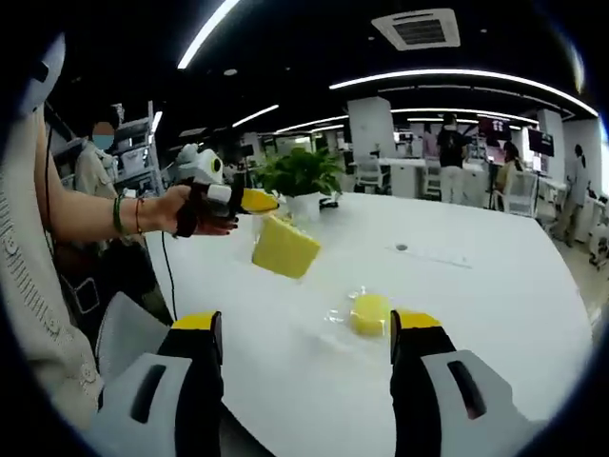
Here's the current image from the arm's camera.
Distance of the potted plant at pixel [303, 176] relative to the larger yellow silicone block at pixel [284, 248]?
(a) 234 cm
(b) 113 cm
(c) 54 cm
c
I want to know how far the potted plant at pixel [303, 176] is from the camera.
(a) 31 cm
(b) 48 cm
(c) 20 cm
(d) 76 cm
d
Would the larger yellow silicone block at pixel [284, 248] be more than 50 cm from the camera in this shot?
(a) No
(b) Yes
a
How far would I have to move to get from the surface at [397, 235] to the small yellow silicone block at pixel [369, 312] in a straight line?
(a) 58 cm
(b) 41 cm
b
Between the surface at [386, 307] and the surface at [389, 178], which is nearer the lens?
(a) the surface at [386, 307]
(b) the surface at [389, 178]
a
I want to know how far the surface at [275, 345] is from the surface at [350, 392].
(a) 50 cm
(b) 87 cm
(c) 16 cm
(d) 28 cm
c
